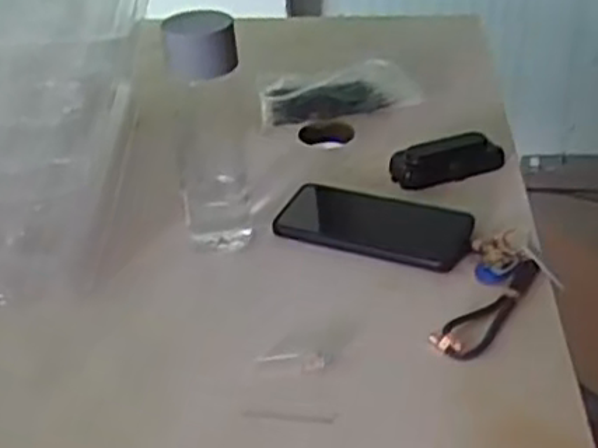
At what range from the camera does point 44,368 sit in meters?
0.621

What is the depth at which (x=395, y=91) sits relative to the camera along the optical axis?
1011 mm

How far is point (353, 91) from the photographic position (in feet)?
3.341

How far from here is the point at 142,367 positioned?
0.649m

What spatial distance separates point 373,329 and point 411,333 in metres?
0.031

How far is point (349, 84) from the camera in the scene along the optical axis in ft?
3.380

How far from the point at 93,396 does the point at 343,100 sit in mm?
517

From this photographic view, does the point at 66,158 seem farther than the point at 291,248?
No

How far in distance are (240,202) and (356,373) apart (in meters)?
0.216

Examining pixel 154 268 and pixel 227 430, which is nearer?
pixel 227 430

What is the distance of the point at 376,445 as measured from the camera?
0.575 meters

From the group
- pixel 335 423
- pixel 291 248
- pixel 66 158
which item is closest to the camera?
pixel 335 423

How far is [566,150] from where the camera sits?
2.450 metres

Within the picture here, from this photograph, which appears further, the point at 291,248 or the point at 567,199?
the point at 567,199

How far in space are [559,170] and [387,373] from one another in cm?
198.5

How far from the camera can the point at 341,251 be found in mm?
748

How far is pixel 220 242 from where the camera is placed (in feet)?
2.502

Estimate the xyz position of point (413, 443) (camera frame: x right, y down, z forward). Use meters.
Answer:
(0.078, 0.148, 0.575)

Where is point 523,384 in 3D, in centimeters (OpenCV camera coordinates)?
(15.8, 11.3, 60.1)

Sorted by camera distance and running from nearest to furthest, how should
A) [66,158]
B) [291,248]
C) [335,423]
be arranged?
[335,423] → [66,158] → [291,248]

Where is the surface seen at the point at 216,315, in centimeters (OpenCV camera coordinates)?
(-6.8, 7.5, 69.7)

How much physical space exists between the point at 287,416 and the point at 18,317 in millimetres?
225

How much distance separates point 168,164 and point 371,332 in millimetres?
227
